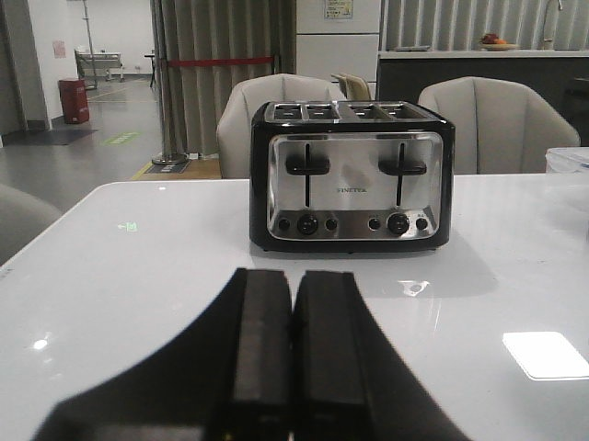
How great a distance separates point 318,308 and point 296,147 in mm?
461

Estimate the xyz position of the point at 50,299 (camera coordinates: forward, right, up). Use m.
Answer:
(0.500, -0.269, -0.110)

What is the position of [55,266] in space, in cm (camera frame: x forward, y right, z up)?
(57.6, -30.3, -8.5)

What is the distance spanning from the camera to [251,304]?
0.099 metres

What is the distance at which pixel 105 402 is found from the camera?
2.49 inches

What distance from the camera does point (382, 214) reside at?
1.888ft

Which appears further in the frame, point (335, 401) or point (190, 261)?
point (190, 261)

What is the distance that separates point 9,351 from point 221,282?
0.214m

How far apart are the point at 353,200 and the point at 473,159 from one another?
1045 mm

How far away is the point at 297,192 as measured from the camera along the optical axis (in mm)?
567

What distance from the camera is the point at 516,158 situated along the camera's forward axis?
56.74 inches

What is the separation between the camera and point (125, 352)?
413 millimetres

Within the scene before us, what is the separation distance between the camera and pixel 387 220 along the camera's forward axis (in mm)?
574

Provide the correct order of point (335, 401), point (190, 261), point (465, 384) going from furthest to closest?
1. point (190, 261)
2. point (465, 384)
3. point (335, 401)

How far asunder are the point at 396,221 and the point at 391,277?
72 millimetres

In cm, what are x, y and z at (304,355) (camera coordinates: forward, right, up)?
(8.3, 0.2, -2.8)

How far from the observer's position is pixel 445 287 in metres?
0.518

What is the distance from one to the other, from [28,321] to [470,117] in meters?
1.366

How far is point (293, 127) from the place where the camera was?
546 mm

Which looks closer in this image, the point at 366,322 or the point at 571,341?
the point at 366,322

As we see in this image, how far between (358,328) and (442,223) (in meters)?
0.522

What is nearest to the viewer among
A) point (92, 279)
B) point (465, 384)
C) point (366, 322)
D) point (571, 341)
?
point (366, 322)

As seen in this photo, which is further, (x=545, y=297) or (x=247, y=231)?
(x=247, y=231)
